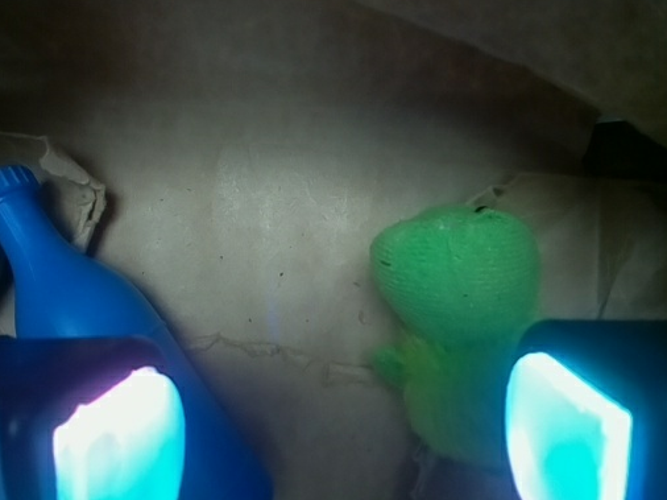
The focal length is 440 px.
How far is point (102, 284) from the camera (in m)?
0.105
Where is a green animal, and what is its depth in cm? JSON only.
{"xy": [455, 269], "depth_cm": 8.9}
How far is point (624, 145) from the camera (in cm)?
11.7
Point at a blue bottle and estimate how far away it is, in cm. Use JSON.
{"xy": [69, 296], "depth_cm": 10.1}
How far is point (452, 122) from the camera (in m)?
0.130
